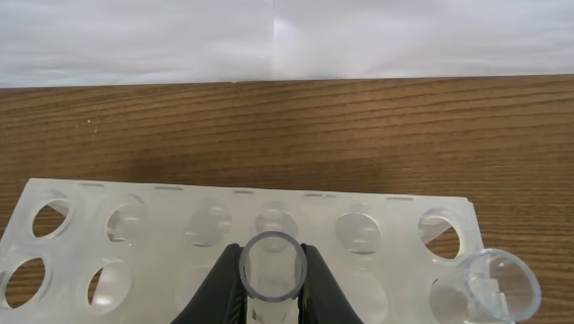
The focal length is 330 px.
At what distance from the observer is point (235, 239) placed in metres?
0.122

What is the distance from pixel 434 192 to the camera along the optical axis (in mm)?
236

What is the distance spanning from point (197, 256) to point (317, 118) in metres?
0.167

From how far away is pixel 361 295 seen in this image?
0.377ft

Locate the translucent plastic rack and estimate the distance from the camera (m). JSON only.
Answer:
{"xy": [202, 226], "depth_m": 0.123}

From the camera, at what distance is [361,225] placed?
126mm

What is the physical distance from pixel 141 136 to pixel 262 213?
166 millimetres

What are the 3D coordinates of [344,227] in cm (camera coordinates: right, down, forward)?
(2.1, 2.5, 12.6)

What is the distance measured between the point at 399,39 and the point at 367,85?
1.69 inches

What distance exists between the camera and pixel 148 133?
0.251 meters

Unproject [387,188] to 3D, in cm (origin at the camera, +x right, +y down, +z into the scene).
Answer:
(7.1, 1.9, 23.6)

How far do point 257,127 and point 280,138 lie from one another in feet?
0.067

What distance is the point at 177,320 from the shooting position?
0.064 metres

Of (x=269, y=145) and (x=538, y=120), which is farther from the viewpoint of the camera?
(x=538, y=120)

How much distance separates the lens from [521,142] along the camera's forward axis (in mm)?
259

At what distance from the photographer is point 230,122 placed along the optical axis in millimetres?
256

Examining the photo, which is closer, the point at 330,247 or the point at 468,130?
the point at 330,247

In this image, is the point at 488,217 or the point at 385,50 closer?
the point at 488,217
